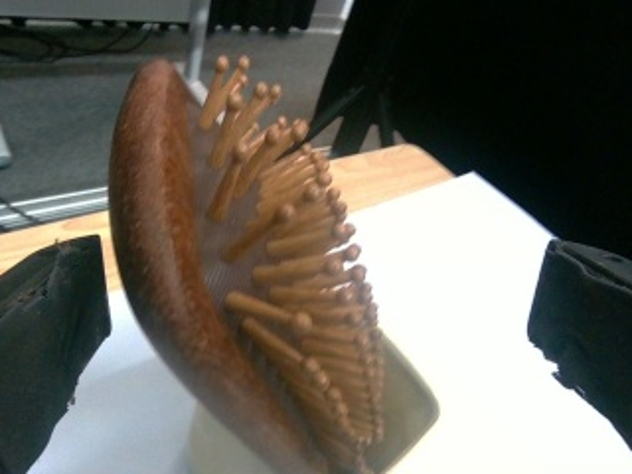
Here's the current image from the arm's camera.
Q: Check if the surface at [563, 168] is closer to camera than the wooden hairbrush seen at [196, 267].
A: no
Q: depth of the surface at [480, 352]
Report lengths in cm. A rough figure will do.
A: 36
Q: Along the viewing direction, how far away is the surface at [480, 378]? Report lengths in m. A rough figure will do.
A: 0.35
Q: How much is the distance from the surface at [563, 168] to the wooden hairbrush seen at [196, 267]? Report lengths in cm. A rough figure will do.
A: 117
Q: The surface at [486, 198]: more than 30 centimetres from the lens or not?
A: yes
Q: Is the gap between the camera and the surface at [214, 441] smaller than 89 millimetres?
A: no
